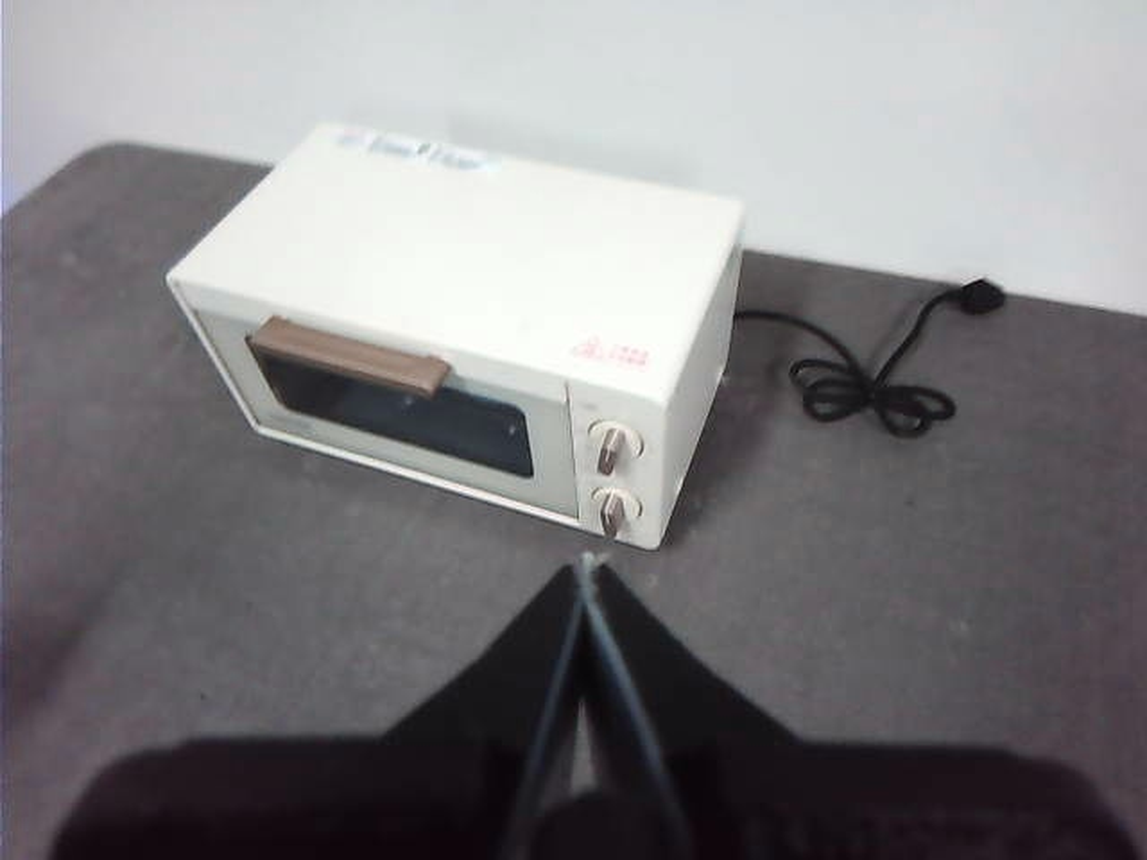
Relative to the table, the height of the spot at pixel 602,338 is 205 millimeters.
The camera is 562 millimeters above the table.
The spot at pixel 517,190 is 203 millimeters above the table.
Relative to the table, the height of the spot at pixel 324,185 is 202 millimeters.
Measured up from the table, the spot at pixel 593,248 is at 204 millimeters.
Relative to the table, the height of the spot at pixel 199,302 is 181 millimeters.
